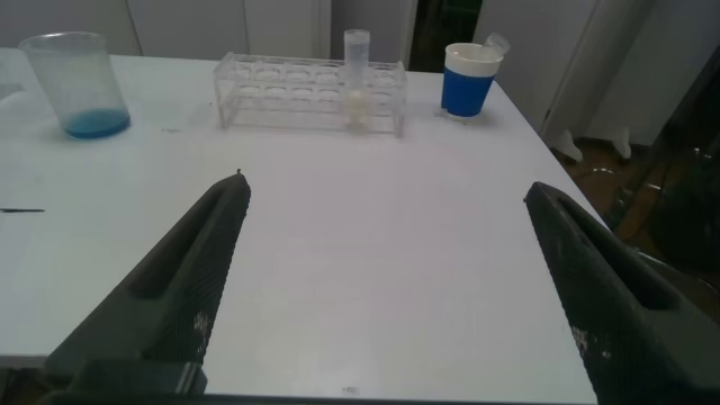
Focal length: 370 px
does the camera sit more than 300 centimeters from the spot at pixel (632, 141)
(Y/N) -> N
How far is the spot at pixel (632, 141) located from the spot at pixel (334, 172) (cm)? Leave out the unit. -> 209.1
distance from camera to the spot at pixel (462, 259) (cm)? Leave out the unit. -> 32.9
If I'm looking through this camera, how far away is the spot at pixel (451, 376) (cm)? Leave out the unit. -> 24.8
